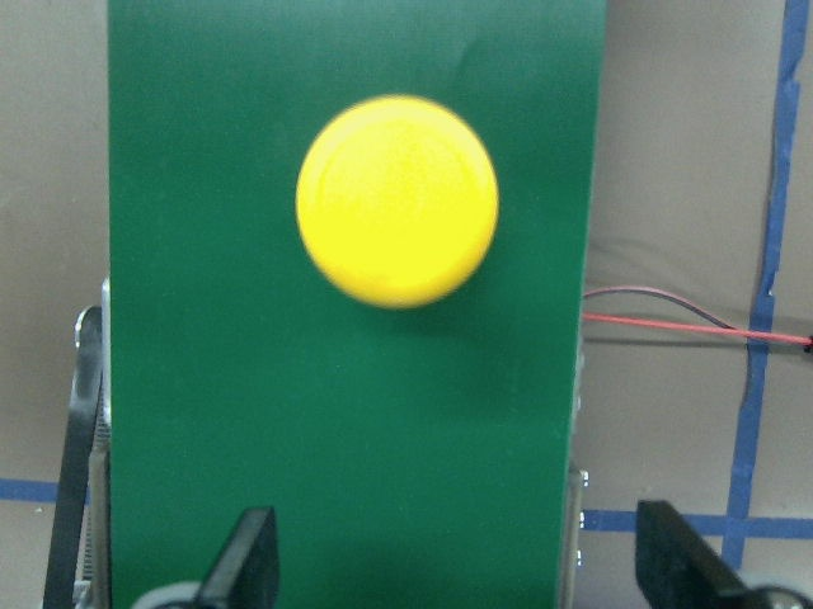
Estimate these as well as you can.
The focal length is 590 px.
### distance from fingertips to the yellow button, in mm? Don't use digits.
eighty-nine millimetres

